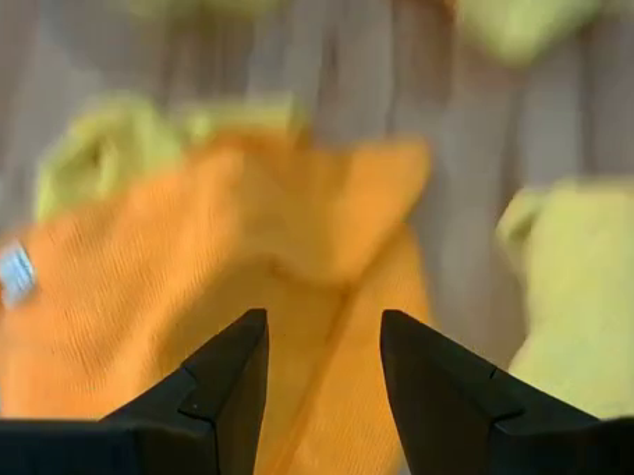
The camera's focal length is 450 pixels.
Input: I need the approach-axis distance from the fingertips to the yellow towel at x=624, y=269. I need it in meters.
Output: Estimated 0.101 meters.
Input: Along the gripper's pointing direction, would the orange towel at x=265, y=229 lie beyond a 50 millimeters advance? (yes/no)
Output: Yes
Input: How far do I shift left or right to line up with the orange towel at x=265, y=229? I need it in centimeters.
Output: Approximately 2.1 centimeters left.
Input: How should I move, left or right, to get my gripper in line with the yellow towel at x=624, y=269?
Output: Right, judging by the image.
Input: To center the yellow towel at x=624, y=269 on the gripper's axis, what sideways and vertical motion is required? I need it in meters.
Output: Move 0.149 meters right and 0.024 meters down.
